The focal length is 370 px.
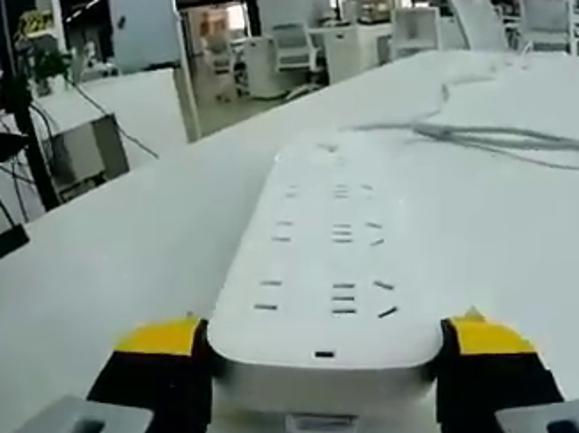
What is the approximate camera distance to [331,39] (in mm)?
3381

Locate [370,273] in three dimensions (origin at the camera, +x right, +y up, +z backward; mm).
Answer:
(27, -20, -125)

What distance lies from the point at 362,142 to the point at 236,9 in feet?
20.759

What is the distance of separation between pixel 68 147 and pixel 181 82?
829 millimetres

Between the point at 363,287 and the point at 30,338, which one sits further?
the point at 30,338

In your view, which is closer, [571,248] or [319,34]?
[571,248]

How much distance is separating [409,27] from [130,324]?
3.632 meters

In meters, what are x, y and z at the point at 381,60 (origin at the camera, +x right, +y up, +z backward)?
(0.969, 1.640, -3.613)

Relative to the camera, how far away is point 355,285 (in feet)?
0.390

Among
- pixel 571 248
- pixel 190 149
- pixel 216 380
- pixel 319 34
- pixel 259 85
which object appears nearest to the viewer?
pixel 216 380

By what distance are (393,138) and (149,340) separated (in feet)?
1.060

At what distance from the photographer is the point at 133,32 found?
2.280m

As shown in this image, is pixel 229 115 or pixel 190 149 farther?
pixel 229 115

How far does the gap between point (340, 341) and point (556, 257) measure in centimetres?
14.3

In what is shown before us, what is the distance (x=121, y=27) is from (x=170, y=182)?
8.897 ft

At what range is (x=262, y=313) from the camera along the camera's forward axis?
11.0 cm

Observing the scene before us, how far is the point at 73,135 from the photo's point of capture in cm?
173.7

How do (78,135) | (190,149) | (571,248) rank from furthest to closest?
1. (78,135)
2. (190,149)
3. (571,248)

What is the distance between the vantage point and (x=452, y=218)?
0.218 meters

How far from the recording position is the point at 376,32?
3.409 m

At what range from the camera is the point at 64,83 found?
2.438m

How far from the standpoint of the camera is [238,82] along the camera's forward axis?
4.765m

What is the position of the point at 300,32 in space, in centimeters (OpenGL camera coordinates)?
(8.9, 195.8, -363.8)
